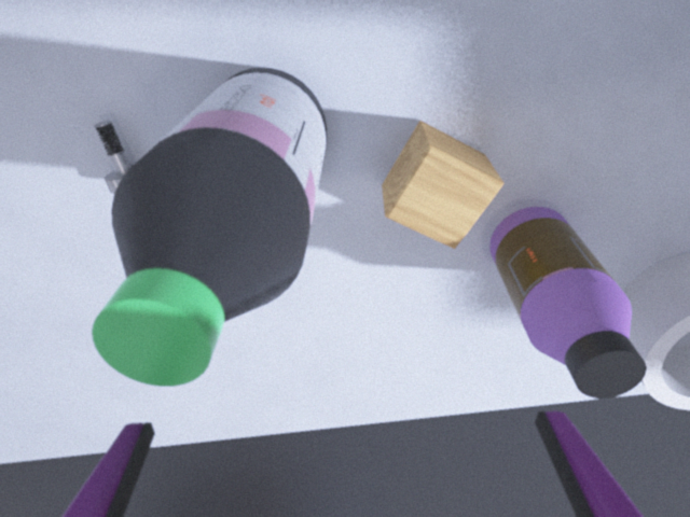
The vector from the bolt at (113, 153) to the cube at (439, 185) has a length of 181 mm.
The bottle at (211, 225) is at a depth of 134 mm.
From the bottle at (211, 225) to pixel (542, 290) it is 171 mm.
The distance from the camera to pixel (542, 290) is 232 mm.
